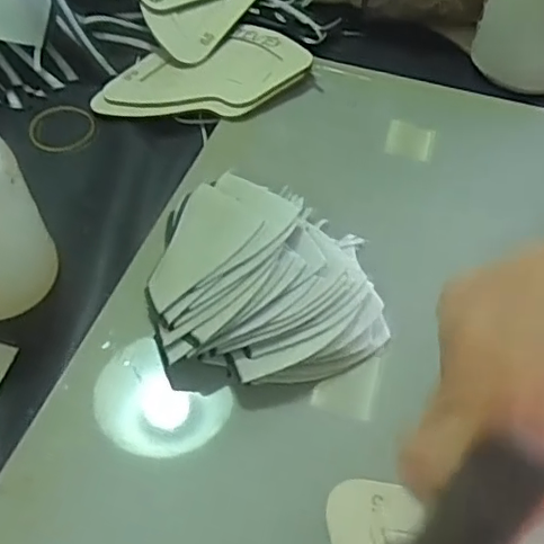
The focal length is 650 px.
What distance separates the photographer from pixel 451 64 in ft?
1.75

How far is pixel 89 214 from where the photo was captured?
1.303ft

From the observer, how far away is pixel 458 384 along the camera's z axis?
21.0 cm

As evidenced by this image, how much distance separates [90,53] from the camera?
1.559 feet

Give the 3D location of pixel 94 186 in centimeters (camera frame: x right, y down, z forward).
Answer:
(-11.3, -5.4, 41.2)

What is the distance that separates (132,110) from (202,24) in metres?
0.09

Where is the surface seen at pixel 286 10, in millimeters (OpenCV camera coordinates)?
(12, -213, 526)

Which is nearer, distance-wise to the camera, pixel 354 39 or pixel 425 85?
pixel 425 85

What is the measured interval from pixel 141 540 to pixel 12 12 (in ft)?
1.20

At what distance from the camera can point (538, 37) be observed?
1.539 feet

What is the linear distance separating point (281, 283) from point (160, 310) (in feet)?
0.20

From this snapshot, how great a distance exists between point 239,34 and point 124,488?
344mm

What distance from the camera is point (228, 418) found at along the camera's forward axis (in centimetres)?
30.1

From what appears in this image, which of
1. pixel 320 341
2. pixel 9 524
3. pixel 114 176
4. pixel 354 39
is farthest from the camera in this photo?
pixel 354 39

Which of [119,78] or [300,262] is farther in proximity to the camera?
[119,78]

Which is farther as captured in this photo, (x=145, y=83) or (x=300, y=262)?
(x=145, y=83)

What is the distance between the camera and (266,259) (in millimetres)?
315

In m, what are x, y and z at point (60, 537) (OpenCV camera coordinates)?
(-0.087, 0.110, 0.269)

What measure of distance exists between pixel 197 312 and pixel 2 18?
29.1cm

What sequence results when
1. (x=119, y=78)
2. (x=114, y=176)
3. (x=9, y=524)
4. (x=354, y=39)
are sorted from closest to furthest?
(x=9, y=524) < (x=114, y=176) < (x=119, y=78) < (x=354, y=39)

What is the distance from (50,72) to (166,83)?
0.296 feet

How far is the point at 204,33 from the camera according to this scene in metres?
0.48

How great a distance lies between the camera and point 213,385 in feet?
1.01
